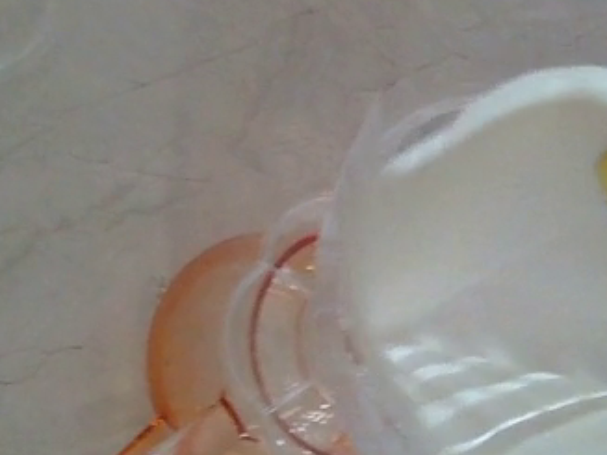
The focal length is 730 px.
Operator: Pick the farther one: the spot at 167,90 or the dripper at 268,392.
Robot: the spot at 167,90
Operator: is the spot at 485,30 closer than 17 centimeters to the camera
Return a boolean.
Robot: false
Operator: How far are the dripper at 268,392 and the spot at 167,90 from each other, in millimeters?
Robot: 160 millimeters
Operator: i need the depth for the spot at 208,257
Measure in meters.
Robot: 0.292 meters
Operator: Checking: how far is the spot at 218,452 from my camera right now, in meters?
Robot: 0.220 meters
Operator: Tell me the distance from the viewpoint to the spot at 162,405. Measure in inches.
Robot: 10.9 inches
